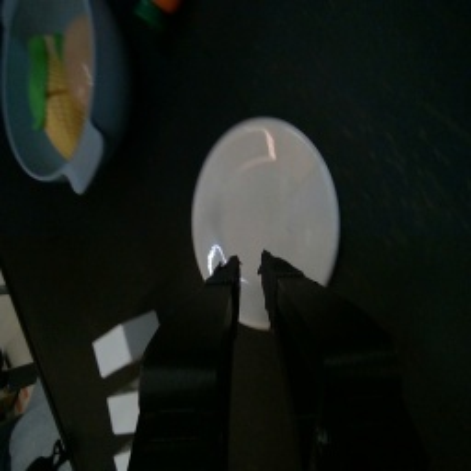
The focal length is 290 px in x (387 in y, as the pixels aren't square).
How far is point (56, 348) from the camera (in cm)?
30.8
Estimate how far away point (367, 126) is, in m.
0.160
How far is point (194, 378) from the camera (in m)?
0.070
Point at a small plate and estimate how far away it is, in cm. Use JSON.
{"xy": [264, 184], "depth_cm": 18.8}
